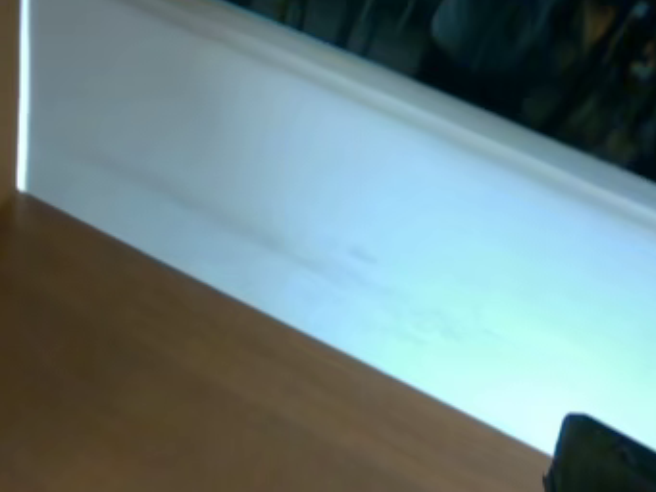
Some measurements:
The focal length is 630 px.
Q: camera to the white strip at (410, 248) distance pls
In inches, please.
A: 31.4 in.
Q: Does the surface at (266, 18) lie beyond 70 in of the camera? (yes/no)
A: No.
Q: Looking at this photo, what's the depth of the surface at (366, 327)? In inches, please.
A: 35.0 in.
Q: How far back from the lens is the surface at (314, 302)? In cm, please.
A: 89.4 cm.
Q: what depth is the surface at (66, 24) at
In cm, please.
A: 76.6 cm.
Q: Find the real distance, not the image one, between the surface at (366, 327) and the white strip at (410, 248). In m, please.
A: 0.151 m.
